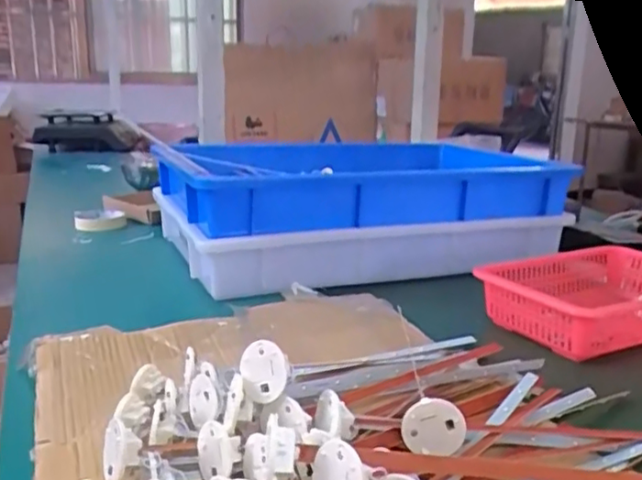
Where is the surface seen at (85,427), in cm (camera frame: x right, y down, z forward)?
(-17.9, 14.3, 48.1)

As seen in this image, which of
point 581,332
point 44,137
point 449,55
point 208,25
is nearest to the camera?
point 581,332

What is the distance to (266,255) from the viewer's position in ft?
2.45

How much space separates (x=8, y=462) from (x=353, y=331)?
0.34 metres

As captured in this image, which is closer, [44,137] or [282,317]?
[282,317]

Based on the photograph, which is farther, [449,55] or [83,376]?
[449,55]

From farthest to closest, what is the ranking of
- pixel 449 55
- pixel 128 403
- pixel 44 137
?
1. pixel 449 55
2. pixel 44 137
3. pixel 128 403

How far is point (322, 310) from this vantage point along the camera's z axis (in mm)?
704

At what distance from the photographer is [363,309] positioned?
0.70 m

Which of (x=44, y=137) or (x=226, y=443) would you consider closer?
(x=226, y=443)

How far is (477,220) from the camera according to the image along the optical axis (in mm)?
832

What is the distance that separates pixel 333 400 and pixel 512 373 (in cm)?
23.3

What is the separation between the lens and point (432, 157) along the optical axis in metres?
1.14

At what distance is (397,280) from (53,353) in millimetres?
441

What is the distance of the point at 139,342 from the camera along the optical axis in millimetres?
613

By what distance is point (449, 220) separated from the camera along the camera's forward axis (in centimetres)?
82.6

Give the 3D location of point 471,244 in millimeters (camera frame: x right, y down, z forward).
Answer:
(202, 6, 847)

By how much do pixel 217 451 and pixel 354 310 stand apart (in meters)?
0.33

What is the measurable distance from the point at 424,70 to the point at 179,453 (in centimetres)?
94.1

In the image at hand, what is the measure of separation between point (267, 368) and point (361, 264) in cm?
41.5

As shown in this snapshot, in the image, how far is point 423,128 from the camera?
1225 mm

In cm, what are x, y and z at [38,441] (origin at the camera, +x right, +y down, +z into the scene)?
(-20.4, 14.6, 45.7)

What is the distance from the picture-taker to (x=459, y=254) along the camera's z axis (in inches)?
33.46
